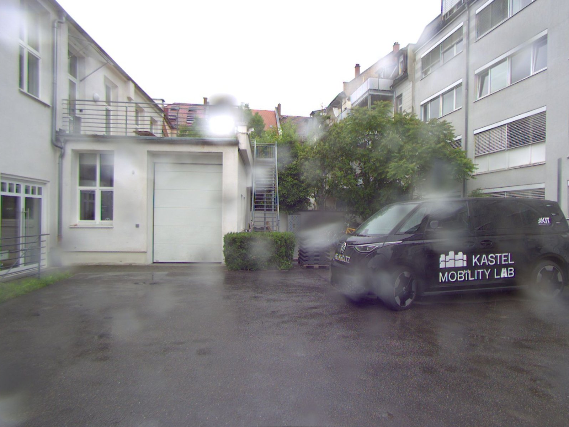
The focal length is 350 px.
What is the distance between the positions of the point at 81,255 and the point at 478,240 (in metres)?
11.4

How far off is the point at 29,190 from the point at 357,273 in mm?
10421

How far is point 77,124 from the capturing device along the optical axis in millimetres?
13395

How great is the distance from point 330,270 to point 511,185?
13.2 meters

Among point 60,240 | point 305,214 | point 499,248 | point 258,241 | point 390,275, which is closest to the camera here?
point 390,275

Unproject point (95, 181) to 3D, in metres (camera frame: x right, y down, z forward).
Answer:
(-6.29, -1.02, 11.83)

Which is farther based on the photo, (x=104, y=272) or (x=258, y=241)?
(x=104, y=272)

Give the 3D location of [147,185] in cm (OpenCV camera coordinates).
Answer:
(-464, -90, 1198)

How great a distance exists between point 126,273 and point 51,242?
2.46m

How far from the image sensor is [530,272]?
6.36 metres

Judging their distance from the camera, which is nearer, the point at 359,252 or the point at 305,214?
the point at 359,252

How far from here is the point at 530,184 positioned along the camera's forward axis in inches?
584

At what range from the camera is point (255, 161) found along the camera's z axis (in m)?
22.3

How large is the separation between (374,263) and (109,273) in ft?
30.1

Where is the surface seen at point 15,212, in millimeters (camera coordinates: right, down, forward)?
(-7416, -27, 9870)

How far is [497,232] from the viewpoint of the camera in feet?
20.4

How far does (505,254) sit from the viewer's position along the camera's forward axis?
618cm

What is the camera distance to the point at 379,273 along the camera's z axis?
6.06 metres

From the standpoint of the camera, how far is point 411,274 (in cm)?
603

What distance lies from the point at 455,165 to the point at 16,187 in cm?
1639

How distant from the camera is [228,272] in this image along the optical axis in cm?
965

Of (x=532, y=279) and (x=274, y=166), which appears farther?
(x=274, y=166)

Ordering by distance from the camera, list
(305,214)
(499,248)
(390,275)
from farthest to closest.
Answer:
1. (305,214)
2. (499,248)
3. (390,275)
